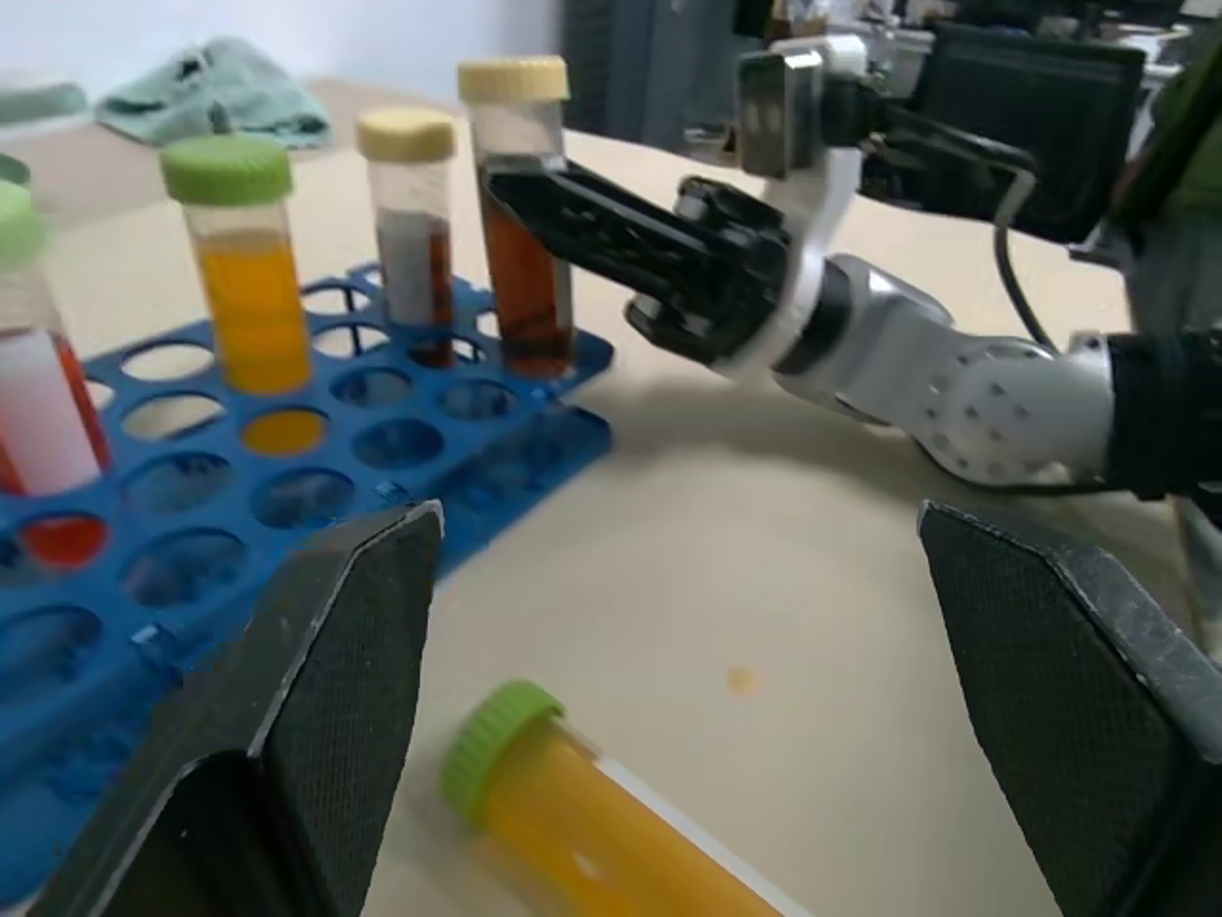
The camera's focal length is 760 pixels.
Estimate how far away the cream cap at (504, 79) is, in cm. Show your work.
Real size: about 3.3 cm
Endpoints: (459, 79), (568, 79)
Apparent size = 568 - 459 = 109 px
Depth = focal length * real size / apparent size = 760 * 3.3 / 109 = 23.0 cm
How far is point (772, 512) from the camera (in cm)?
28.2
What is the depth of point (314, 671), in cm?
6.3
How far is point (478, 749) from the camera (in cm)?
16.9
